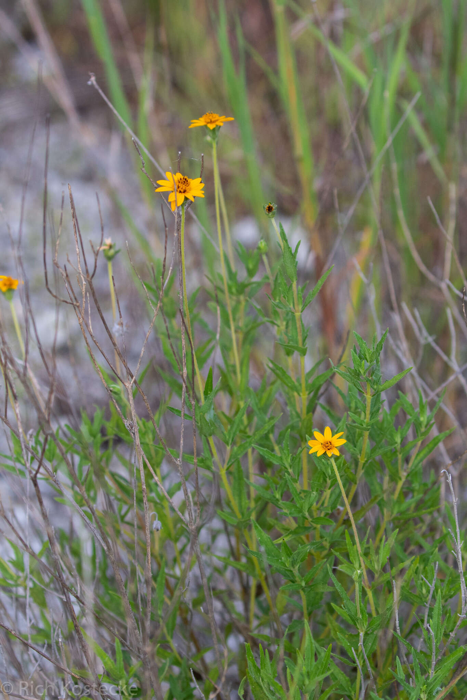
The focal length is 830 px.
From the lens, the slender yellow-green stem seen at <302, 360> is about 49.2 cm away.
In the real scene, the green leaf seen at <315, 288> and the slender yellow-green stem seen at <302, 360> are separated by 5.1 cm, point to point.
